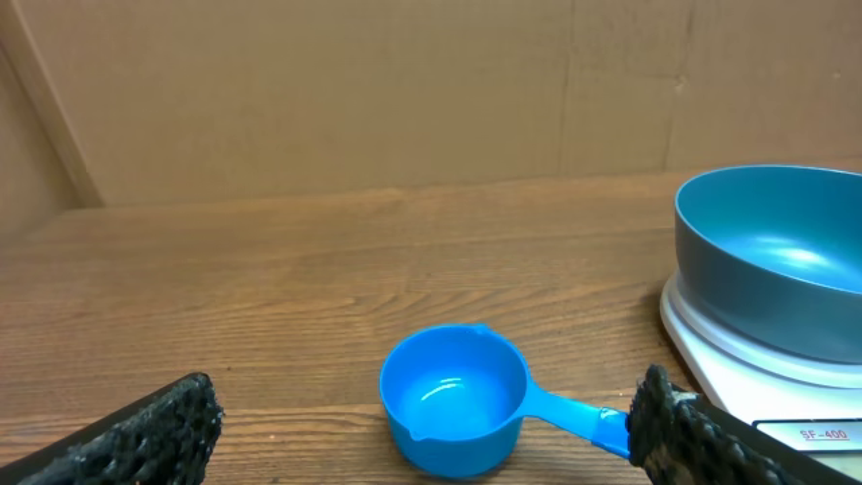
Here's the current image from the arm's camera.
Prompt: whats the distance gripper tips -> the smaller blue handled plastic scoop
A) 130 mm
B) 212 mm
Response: B

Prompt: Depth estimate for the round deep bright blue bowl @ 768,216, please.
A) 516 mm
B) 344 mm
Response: B

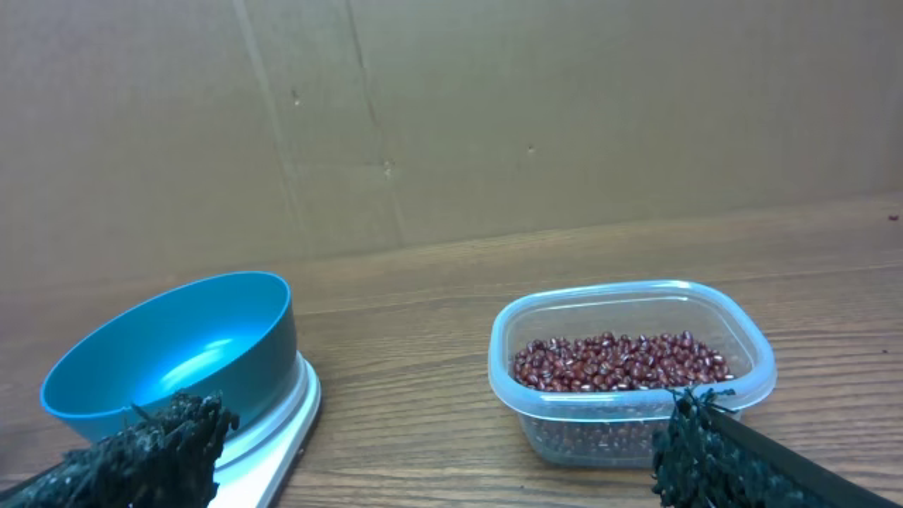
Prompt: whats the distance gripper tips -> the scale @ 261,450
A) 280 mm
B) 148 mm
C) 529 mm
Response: A

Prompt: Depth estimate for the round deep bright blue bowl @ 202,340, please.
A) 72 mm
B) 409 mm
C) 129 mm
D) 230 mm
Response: B

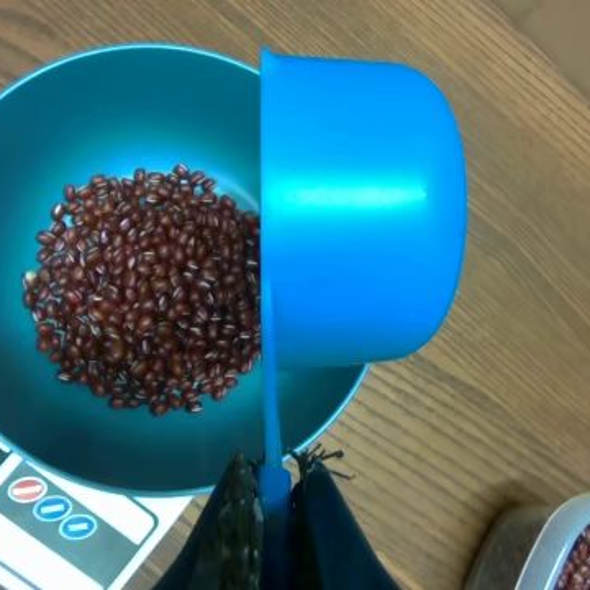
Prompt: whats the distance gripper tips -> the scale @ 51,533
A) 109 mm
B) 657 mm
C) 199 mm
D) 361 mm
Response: C

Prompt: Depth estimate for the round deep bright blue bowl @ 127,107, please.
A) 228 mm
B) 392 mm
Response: A

